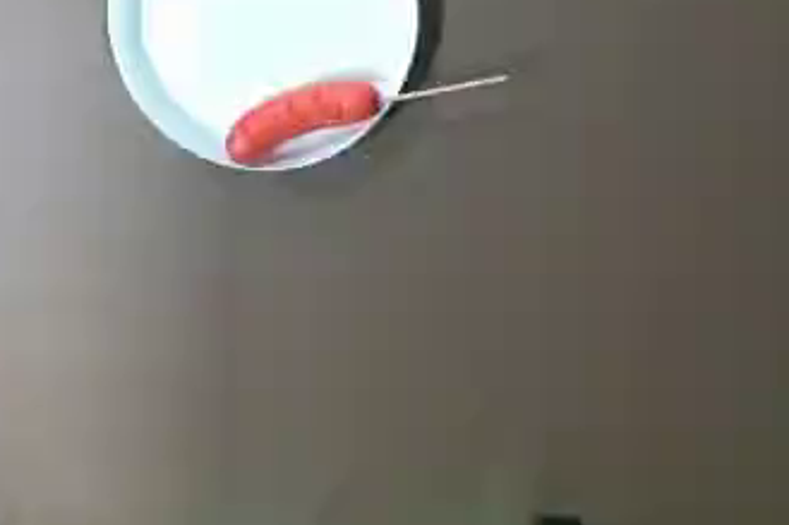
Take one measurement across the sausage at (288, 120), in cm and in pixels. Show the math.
Physical size ~ 9.4 cm
Edge pixels: (229, 143), (375, 87)
Size in the image = sqrt((375 - 229)**2 + (143 - 87)**2) = 156 px
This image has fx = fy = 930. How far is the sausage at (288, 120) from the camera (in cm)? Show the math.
Distance = focal length * physical size / size in the image = 930 * 9.4 / 156 = 56.0 cm
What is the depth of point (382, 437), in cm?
64.3
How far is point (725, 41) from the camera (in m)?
0.560
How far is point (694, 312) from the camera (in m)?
0.608
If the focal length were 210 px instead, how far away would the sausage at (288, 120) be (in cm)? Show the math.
Distance = focal length * physical size / size in the image = 210 * 9.4 / 156 = 12.7 cm
